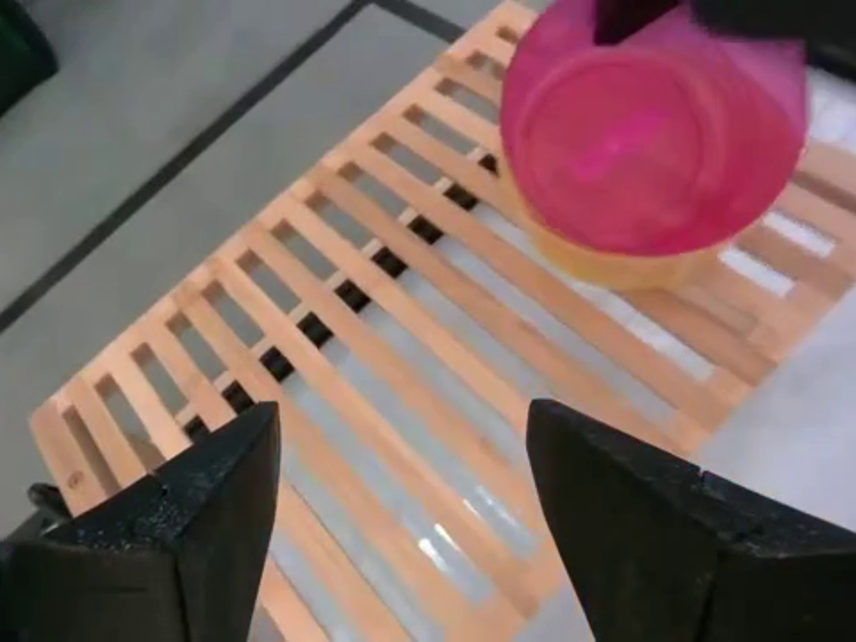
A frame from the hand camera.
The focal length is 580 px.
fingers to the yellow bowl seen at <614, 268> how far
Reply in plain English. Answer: The gap from the gripper tips to the yellow bowl seen at <614, 268> is around 18 cm.
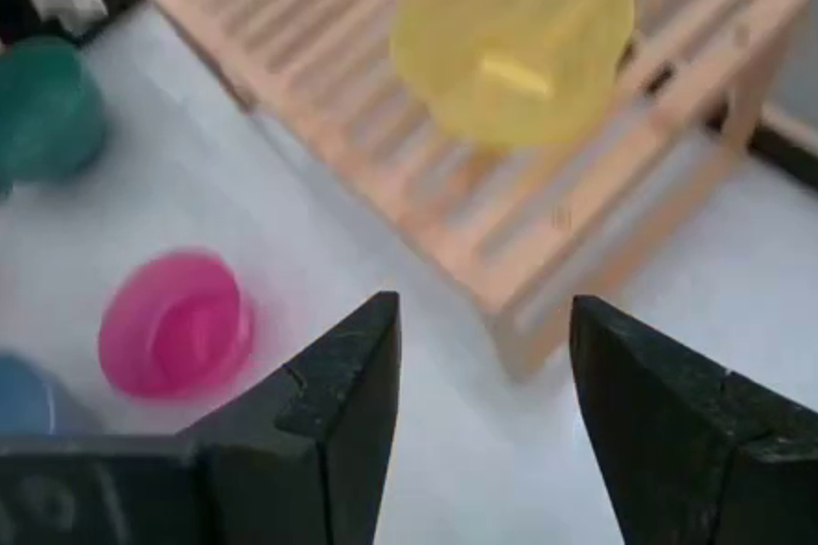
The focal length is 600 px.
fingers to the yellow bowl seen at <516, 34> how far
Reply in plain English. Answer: The gap from the gripper tips to the yellow bowl seen at <516, 34> is around 24 cm.
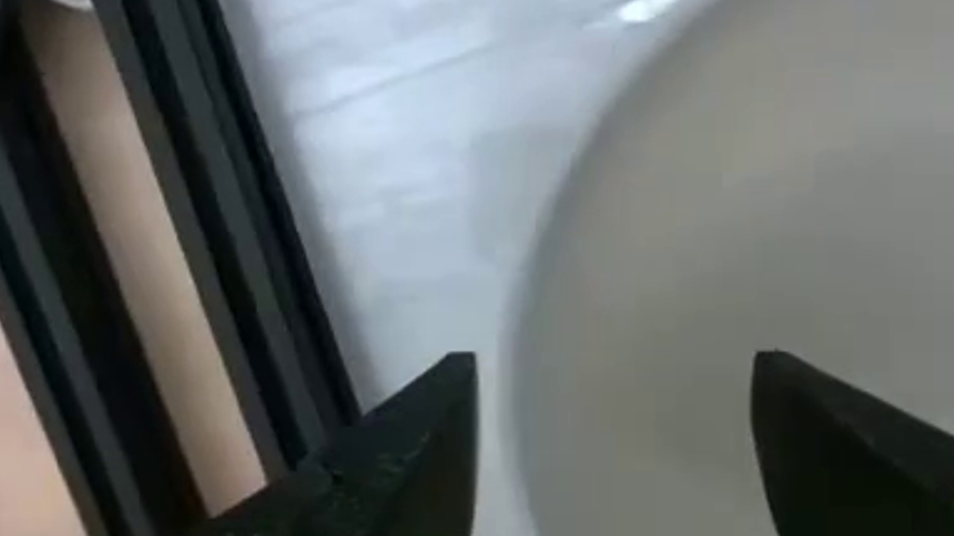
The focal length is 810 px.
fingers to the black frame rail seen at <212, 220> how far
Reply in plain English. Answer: The gap from the gripper tips to the black frame rail seen at <212, 220> is around 12 cm.
